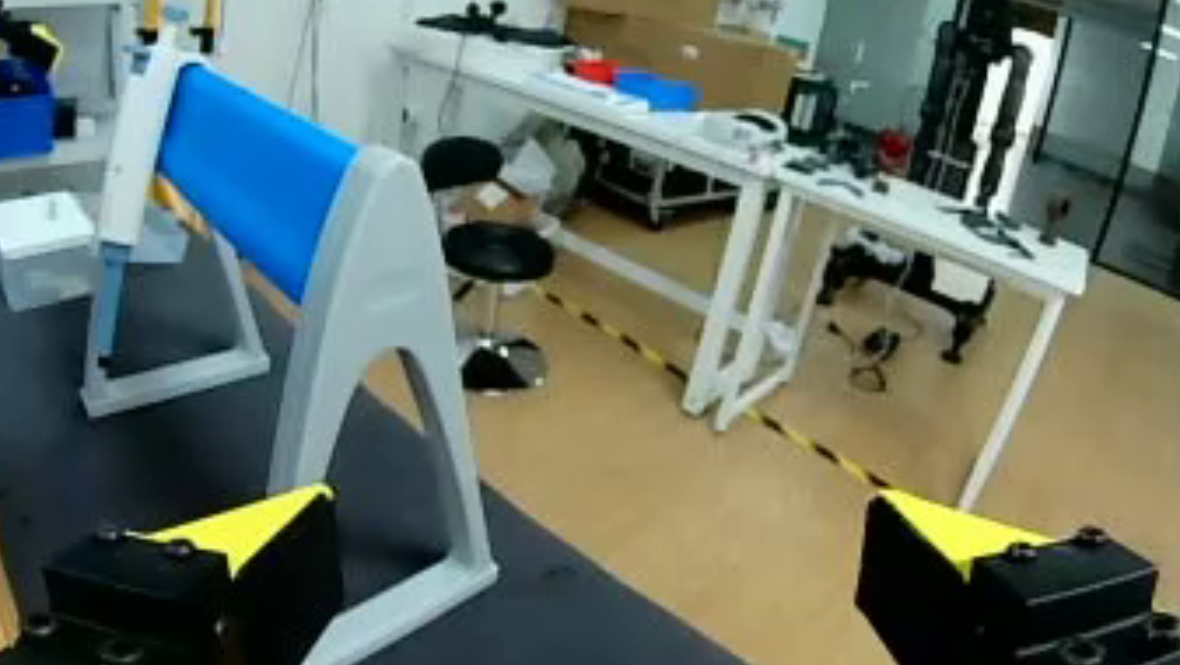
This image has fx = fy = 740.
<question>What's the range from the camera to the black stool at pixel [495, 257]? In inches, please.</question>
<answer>Approx. 76.5 inches.</answer>
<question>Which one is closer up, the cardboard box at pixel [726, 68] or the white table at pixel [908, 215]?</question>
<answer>The white table.</answer>
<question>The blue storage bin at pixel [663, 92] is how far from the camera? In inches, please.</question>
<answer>Approx. 86.4 inches.</answer>
